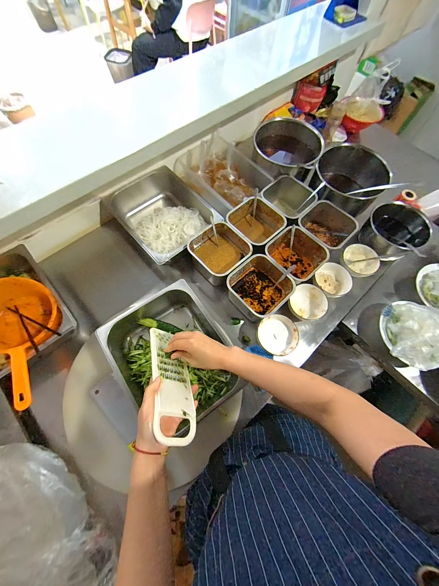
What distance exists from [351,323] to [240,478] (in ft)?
1.750

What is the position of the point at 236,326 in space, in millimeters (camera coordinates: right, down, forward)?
(49, 103, 654)

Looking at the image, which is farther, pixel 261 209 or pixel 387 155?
pixel 387 155

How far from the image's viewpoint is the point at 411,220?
2.412ft

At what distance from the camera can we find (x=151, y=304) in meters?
0.619

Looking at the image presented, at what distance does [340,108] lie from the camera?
88.8cm

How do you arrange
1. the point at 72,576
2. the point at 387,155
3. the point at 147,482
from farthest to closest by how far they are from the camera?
the point at 387,155 > the point at 72,576 > the point at 147,482

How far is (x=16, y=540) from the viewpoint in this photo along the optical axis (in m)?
0.385

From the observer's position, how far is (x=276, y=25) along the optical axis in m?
1.781

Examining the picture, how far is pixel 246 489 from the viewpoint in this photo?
14.72 inches

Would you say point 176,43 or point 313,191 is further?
point 176,43

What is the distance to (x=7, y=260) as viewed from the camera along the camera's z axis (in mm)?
649

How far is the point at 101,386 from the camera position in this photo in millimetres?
574

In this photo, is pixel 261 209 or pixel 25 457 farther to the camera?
pixel 261 209

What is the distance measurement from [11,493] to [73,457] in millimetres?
110

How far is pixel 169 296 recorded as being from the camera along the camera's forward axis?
2.135 ft

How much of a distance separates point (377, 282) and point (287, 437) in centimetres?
59.6

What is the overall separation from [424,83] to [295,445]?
2.789m

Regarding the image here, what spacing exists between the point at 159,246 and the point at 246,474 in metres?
0.622

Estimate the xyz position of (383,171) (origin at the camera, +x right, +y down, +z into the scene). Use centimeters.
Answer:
(56.5, -42.1, 74.3)

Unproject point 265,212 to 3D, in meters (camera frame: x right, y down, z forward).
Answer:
(0.156, -0.278, 0.736)

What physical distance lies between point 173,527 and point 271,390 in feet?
0.955

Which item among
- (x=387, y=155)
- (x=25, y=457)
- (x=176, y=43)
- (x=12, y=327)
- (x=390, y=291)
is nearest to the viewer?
(x=25, y=457)
